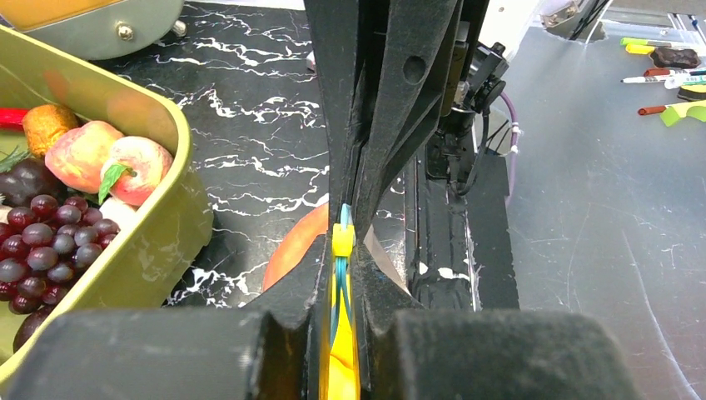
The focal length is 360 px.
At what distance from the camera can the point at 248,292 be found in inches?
16.11

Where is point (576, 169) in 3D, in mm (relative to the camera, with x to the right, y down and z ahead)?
(332, -49, 516)

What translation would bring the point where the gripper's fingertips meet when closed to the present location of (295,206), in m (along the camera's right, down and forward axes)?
(-0.063, -0.015, 0.313)

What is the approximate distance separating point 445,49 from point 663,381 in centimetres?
48.0

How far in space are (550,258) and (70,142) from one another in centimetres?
56.9

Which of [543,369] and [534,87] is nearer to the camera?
[543,369]

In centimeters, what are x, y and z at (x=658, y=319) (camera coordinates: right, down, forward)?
(37.2, 13.8, 42.4)

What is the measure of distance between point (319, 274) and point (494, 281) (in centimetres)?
38.3

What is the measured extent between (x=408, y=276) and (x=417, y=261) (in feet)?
0.073

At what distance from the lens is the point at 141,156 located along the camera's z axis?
1.174ft

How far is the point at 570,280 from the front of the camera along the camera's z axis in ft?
1.441

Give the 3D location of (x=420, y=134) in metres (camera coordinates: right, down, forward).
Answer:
(0.037, -0.034, 0.179)

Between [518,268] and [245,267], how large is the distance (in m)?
0.331

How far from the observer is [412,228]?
1.502ft

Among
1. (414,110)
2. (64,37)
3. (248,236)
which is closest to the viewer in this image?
(414,110)

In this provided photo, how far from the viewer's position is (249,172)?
481 mm

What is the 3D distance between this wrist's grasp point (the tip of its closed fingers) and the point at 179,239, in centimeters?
25.0

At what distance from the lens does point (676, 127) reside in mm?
565

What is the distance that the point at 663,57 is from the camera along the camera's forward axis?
0.613 meters

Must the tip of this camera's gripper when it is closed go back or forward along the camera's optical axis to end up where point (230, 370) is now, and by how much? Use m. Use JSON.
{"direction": "back", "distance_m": 0.115}

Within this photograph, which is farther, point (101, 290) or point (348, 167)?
point (101, 290)

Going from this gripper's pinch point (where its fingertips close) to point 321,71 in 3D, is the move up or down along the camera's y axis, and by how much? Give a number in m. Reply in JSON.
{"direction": "up", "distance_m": 0.069}

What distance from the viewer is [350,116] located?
140mm

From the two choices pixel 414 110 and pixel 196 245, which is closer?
pixel 414 110

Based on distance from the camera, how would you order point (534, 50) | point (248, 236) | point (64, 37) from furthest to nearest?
point (534, 50)
point (64, 37)
point (248, 236)

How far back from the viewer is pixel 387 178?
16.5cm

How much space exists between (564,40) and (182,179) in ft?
2.269
